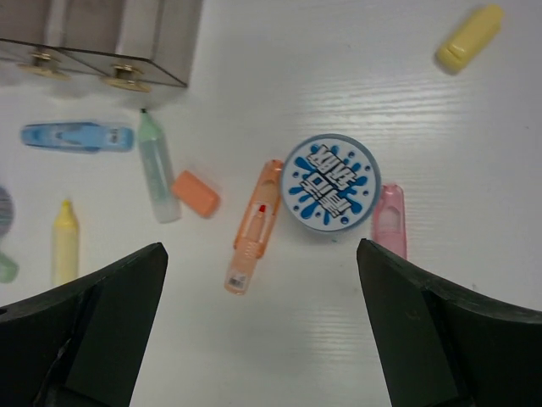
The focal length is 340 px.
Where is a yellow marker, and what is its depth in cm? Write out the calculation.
Location: (478, 30)
Opposite edges: (461, 26), (483, 47)
Apparent size = √((483 - 461)² + (47 - 26)²) = 30 px
Physical size ≈ 2.2 cm
Depth = focal length × physical size / apparent size = 340 × 2.2 / 30 = 24.9 cm
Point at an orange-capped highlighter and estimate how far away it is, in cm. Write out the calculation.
Location: (260, 214)
Opposite edges: (233, 292), (280, 161)
Apparent size = √((280 - 233)² + (292 - 161)²) = 139 px
Physical size ≈ 11.9 cm
Depth = focal length × physical size / apparent size = 340 × 11.9 / 139 = 29.1 cm
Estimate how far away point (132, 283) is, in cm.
11.5
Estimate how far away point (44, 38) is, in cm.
26.2
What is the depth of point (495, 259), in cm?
25.7
